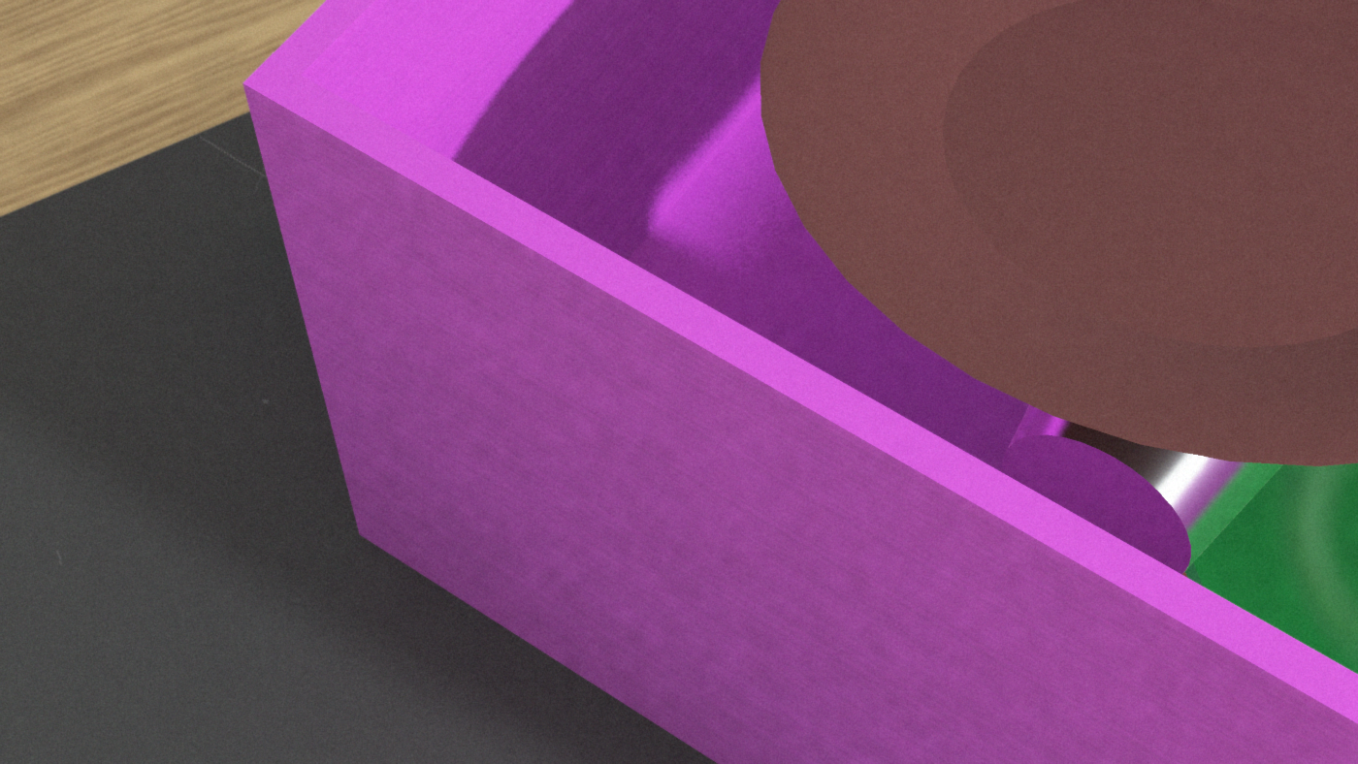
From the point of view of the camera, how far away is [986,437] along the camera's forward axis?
743 millimetres

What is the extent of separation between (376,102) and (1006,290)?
0.16 m

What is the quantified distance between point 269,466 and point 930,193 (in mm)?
263

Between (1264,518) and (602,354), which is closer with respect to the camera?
(602,354)

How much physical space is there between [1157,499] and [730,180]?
26.8cm

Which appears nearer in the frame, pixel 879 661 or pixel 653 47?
pixel 879 661

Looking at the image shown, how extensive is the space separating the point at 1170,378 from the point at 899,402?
21.7cm

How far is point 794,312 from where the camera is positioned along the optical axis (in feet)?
2.52

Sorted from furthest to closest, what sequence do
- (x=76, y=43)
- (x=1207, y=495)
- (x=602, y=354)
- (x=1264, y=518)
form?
(x=76, y=43) → (x=1264, y=518) → (x=1207, y=495) → (x=602, y=354)

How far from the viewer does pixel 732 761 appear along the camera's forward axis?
679mm

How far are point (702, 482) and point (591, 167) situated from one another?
189 millimetres

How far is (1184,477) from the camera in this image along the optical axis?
22.35 inches

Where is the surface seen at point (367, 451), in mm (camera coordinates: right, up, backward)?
(-89, -20, -671)

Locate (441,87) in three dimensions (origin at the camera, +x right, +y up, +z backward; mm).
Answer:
(-61, 76, -607)

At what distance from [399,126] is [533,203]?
10.0cm

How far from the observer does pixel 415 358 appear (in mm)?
601

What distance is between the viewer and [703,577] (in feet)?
1.95

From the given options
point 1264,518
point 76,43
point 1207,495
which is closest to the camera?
point 1207,495

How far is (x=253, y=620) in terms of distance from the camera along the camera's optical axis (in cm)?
71.4

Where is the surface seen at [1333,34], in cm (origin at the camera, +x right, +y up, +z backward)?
(17.6, 9.4, -63.1)

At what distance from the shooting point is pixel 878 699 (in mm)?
584

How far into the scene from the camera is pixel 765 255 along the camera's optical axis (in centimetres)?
78.1
